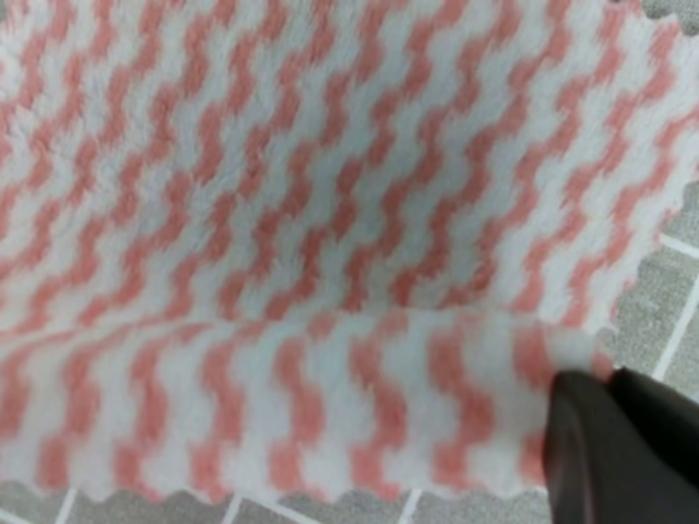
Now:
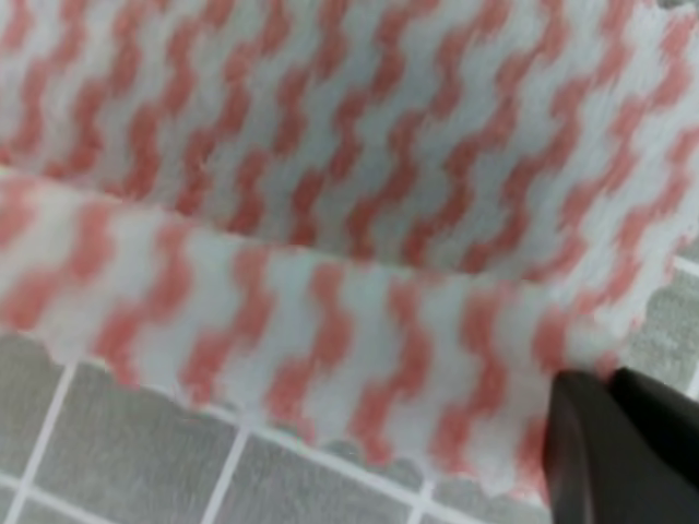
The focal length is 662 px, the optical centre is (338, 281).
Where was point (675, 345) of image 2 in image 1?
[656, 307]
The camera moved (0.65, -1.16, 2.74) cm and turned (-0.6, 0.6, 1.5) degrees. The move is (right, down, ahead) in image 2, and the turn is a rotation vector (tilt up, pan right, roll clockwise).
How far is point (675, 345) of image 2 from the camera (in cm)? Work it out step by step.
Match in image 1: (656, 307)
Lens distortion: small
Without the rotation = (656, 307) rotated by (0.6, -0.6, -1.5) degrees = (648, 292)
Parallax in y = 292 - 345 = -53 px
Pixels from centre = 292 - 281 = 11 px
Depth = (focal length × move down - pixels from centre × move ahead) / parallax = (662 × (-1.16) - 11 × 2.74) / (-53) = (-767.92 - 30.14) / (-53) = -798.06 / (-53) = 15.1 cm
